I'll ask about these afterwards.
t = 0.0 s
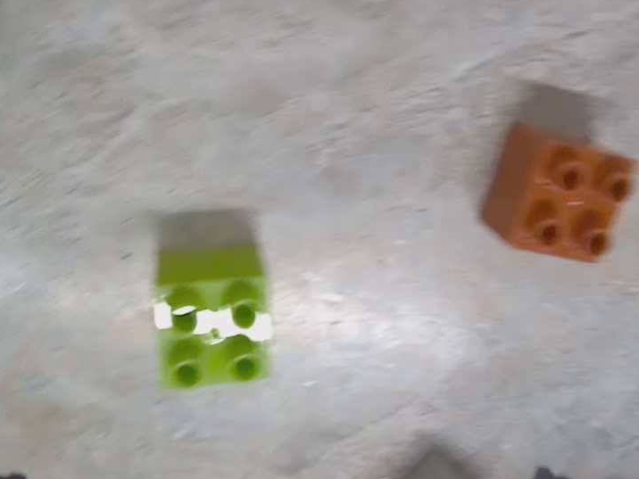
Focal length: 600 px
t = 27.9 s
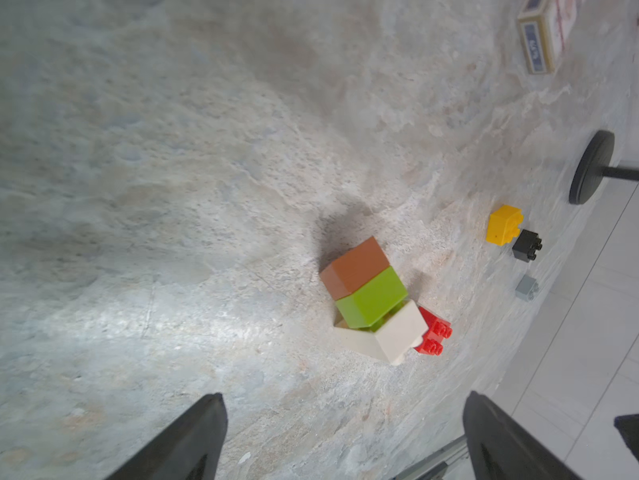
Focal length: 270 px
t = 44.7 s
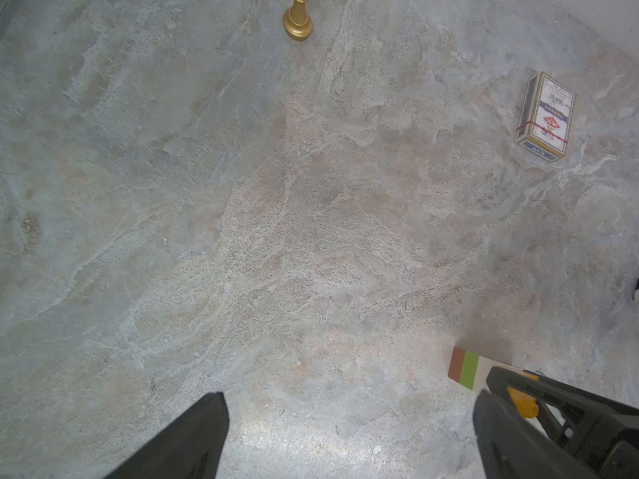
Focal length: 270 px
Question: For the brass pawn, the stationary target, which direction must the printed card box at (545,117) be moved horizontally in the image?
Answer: left

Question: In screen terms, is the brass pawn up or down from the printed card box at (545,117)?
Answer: up

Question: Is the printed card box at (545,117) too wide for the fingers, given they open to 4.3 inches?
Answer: No.

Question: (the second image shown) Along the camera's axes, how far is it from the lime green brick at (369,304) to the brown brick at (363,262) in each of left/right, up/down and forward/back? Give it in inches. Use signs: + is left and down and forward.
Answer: +0.1, -0.8, +0.2

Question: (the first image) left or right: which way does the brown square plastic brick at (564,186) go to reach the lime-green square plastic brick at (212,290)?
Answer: left

